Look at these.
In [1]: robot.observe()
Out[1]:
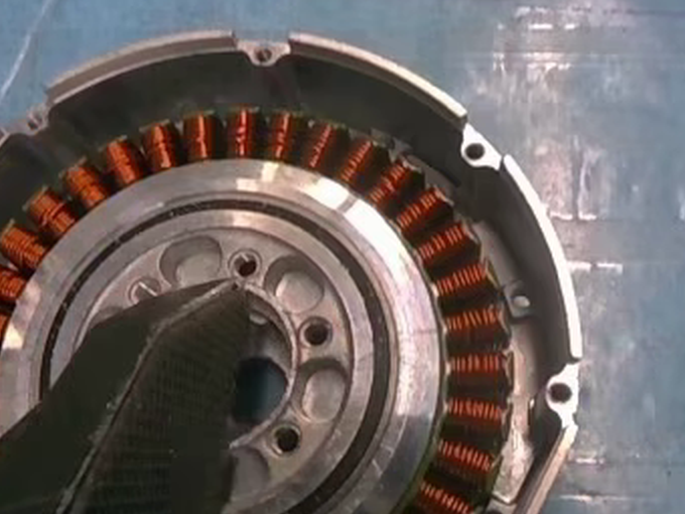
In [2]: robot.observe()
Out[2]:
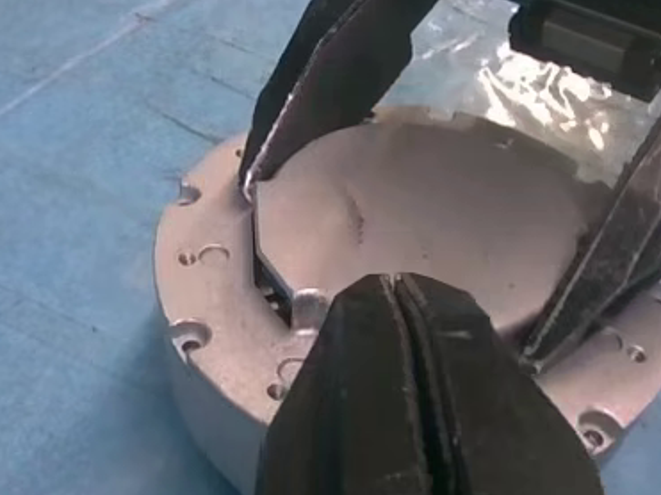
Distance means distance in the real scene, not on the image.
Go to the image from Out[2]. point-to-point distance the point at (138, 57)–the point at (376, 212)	132 mm
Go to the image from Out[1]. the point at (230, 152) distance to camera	119 mm
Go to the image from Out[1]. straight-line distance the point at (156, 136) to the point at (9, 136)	21 mm
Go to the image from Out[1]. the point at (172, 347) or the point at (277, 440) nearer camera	The point at (172, 347)
